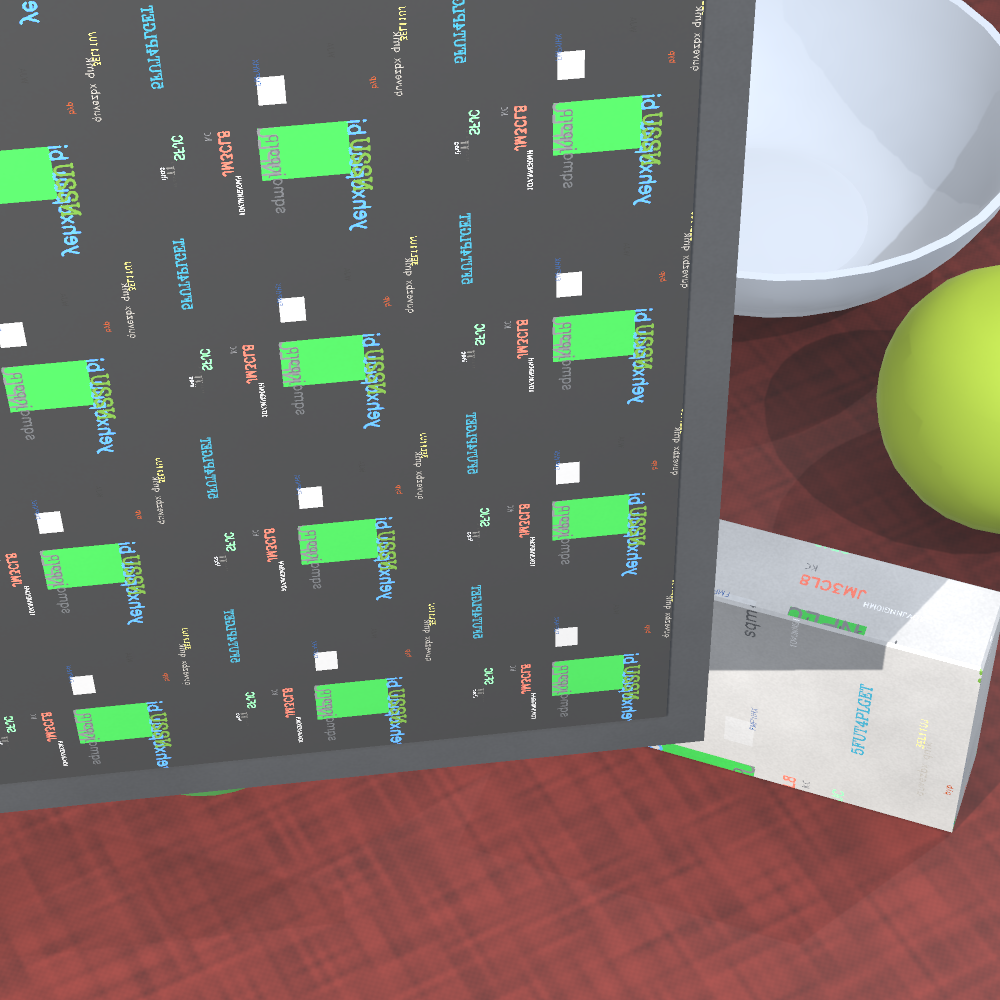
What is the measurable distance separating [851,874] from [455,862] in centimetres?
10.4

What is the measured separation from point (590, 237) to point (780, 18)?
44.0 cm

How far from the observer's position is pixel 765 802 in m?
0.730

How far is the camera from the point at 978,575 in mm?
783

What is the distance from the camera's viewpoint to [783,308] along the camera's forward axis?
813 mm

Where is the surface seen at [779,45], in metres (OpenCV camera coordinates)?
(0.094, -0.153, 0.911)

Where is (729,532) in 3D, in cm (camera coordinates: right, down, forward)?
(5.9, 0.8, 70.2)

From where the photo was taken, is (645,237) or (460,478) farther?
(460,478)

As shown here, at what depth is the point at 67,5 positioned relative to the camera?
0.440 metres

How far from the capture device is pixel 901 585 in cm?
68.9

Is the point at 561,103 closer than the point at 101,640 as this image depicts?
Yes

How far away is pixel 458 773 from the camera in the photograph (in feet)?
2.422

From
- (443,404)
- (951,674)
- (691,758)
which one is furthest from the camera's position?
(691,758)

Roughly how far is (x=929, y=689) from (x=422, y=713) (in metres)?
0.157

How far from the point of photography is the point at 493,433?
0.526m

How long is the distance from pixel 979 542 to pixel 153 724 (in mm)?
303

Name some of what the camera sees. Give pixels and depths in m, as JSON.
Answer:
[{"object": "box", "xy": [845, 675], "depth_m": 0.691}]

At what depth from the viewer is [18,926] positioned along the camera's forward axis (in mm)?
707
